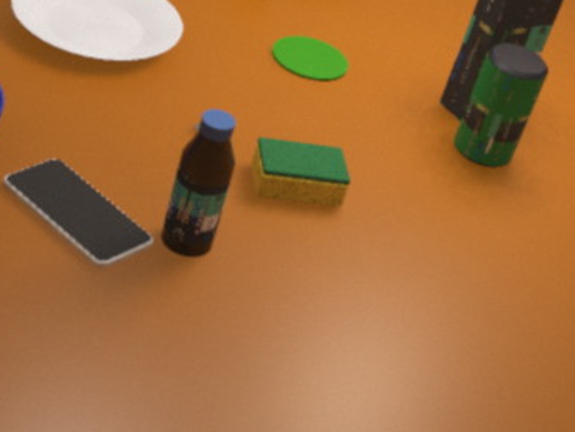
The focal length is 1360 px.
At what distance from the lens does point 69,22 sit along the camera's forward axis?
4.943 feet

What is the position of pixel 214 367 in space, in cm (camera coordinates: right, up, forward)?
(-6.1, -12.6, 113.9)

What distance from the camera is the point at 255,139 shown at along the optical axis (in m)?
1.423

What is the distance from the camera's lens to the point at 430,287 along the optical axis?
1.299 m

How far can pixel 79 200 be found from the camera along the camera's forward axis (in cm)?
125.4

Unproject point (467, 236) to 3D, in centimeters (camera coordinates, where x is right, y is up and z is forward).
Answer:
(18.0, -2.0, 138.1)

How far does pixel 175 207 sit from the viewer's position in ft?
4.002

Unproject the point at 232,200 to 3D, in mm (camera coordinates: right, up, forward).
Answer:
(-54, 15, 1328)

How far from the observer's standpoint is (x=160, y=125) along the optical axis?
1398mm

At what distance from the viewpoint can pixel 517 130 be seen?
1.466m

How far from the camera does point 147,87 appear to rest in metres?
1.449

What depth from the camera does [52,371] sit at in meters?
1.088
